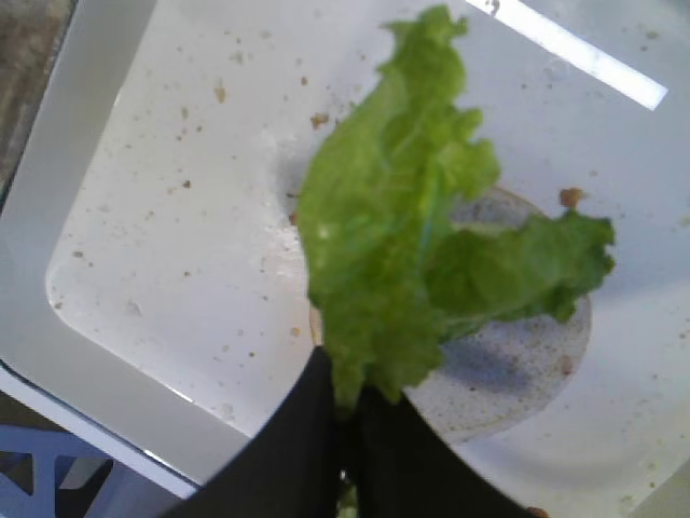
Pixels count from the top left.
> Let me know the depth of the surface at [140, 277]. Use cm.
19.8 centimetres
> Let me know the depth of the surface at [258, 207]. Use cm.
18.3 centimetres
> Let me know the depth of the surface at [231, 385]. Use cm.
20.5 centimetres
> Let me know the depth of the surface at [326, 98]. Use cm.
16.9 centimetres
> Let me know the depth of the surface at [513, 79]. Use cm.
15.8 centimetres
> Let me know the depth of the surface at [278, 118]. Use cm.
17.3 centimetres
